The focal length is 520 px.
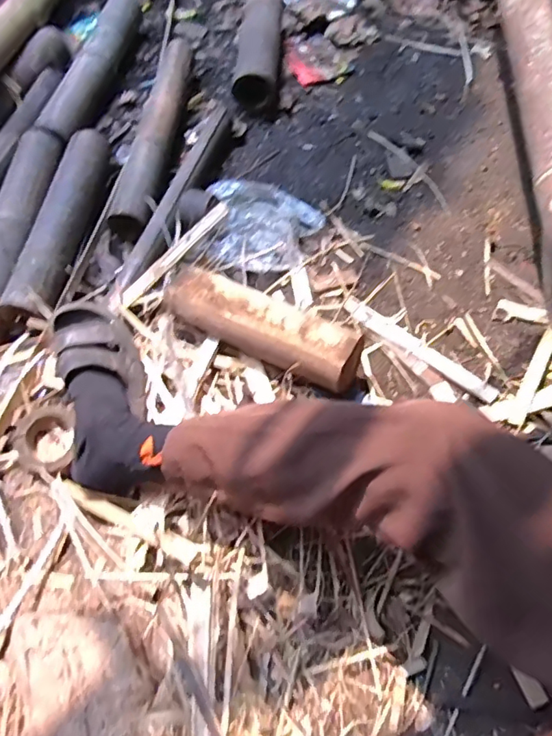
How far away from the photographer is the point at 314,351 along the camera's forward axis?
0.67m

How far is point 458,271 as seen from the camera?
32.26 inches

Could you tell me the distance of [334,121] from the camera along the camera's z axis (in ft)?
3.32

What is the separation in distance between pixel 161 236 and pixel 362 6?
0.80 metres

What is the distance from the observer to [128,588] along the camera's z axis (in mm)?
624

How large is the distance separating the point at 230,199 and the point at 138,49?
547mm

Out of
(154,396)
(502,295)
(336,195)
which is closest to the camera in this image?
(154,396)

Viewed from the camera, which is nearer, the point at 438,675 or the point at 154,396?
the point at 438,675

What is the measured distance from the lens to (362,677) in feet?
1.88

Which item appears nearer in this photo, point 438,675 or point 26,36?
point 438,675

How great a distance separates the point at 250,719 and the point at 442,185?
0.84 meters

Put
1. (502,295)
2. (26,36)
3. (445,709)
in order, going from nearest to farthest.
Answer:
(445,709) → (502,295) → (26,36)

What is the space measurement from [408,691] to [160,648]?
278mm

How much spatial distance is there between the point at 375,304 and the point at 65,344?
1.507ft

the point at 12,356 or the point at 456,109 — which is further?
the point at 456,109

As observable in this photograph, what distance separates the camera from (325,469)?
0.49 meters

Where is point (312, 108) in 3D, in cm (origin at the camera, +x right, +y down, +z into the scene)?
(7.1, -51.5, 103.5)

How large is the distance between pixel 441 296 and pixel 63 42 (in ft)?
3.21

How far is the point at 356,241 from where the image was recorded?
0.86 metres

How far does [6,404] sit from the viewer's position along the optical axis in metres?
0.74

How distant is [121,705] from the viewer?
0.53m

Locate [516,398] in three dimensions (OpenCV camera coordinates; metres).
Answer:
(0.325, 0.041, 0.705)

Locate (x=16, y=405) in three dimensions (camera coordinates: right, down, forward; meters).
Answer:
(-0.369, 0.054, 0.744)
